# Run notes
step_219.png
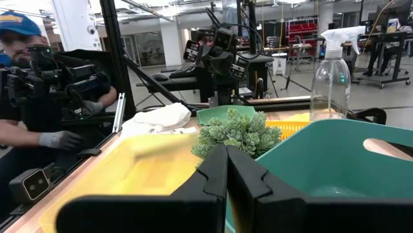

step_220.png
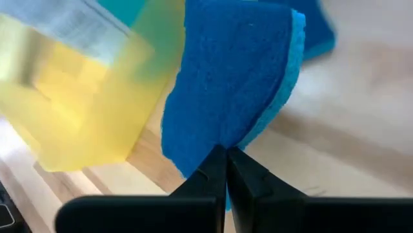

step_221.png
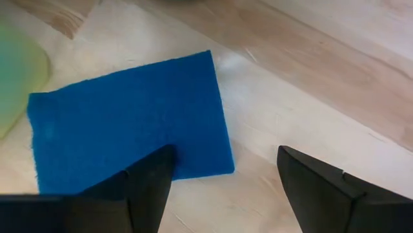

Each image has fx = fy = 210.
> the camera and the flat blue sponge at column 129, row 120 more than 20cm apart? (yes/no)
No.
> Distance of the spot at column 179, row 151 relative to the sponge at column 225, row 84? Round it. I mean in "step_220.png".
Roughly 5cm.
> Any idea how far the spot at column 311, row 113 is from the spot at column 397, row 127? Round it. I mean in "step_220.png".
About 5cm.
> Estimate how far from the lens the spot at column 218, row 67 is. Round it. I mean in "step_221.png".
That's 12cm.
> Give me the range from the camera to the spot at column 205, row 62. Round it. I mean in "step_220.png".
Somewhere near 12cm.
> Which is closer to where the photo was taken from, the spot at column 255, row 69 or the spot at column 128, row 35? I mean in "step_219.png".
Closer: the spot at column 255, row 69
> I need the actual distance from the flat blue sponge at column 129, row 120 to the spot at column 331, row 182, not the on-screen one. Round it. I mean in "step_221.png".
Estimated: 10cm.
